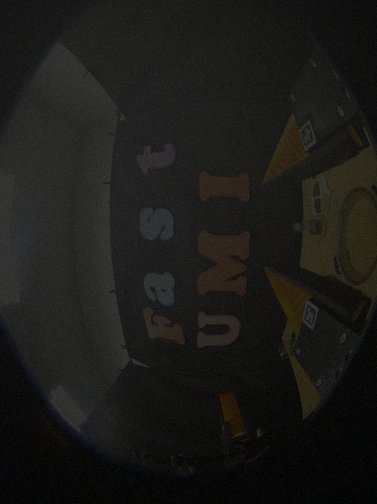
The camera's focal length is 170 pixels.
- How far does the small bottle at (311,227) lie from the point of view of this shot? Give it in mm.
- 441 mm.
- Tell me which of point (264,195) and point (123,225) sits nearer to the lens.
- Point (264,195).
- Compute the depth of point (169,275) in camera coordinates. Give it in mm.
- 951 mm.
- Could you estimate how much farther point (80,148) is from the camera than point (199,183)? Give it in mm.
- 844 mm.
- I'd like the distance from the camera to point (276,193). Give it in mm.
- 733 mm.
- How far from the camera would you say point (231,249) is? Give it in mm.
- 840 mm.
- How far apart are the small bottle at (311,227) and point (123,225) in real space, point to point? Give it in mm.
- 1169 mm.
